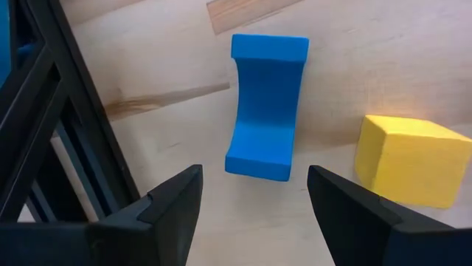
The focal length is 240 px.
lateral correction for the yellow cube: Right.
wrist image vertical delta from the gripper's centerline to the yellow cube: 1.6 centimeters up.
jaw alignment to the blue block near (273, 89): 0.7 centimeters to the right, then 3.7 centimeters up.
